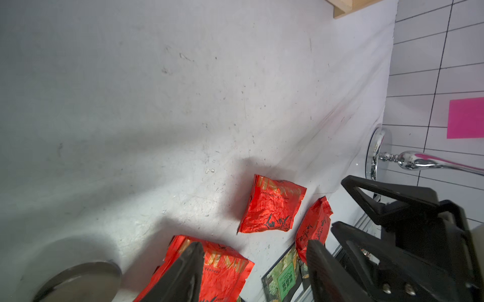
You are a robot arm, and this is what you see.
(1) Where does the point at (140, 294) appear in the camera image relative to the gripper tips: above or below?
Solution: below
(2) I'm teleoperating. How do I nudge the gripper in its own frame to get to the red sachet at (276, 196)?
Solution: 0.026 metres right; 0.028 metres down; 0.072 metres forward
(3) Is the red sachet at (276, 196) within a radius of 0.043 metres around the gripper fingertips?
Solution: no
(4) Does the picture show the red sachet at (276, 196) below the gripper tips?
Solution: no
